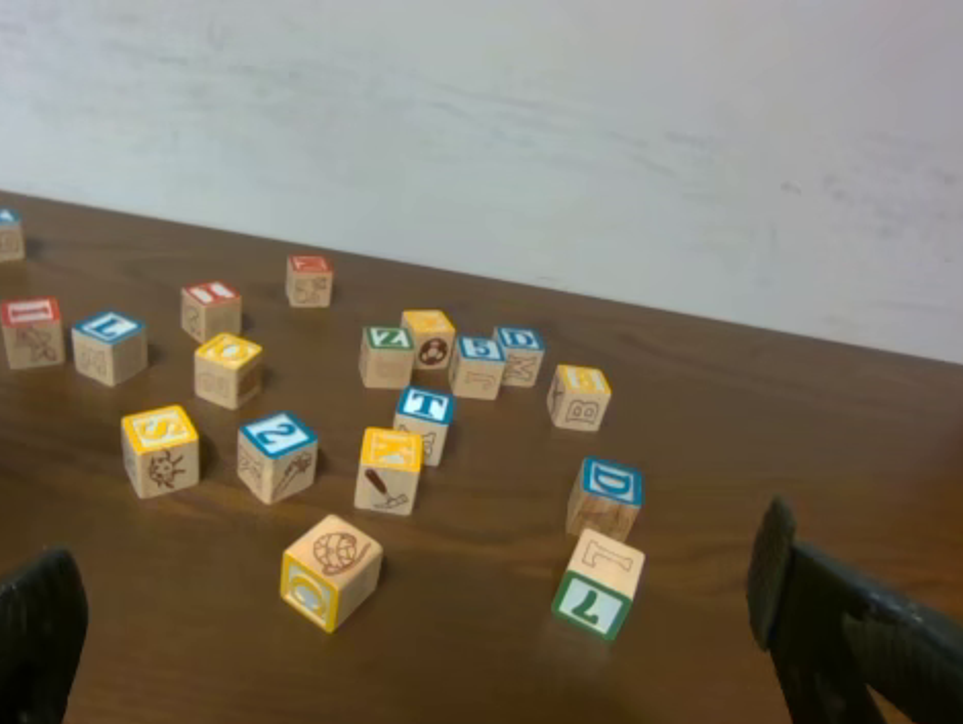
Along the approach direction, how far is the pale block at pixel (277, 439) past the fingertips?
21.2 cm.
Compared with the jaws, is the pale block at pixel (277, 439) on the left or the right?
Left.
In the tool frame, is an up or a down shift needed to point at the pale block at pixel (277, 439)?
Down.
